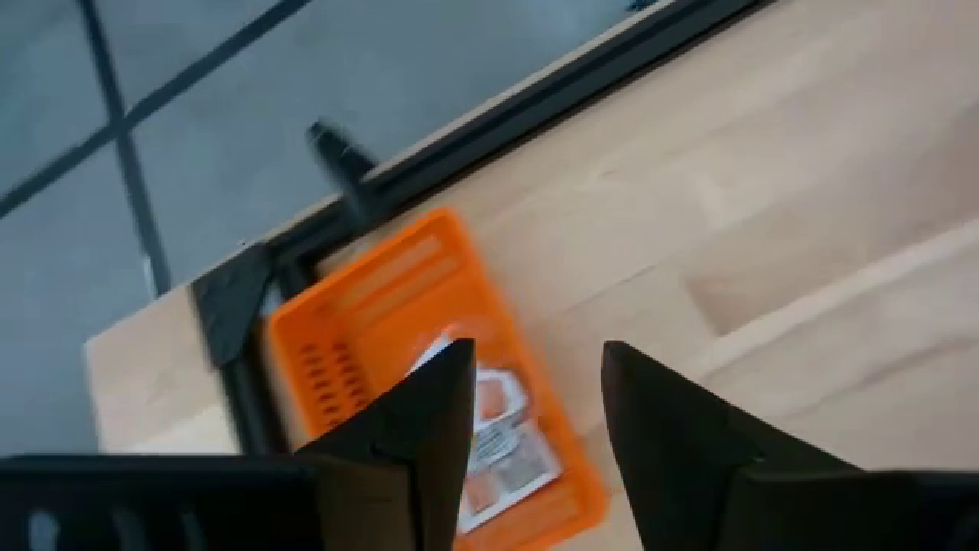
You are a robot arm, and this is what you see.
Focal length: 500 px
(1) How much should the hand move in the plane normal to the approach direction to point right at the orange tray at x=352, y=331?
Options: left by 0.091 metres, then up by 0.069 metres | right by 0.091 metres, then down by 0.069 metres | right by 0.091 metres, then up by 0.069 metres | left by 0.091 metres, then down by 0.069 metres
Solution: left by 0.091 metres, then down by 0.069 metres
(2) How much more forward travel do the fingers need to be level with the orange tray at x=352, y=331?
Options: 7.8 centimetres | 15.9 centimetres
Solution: 15.9 centimetres
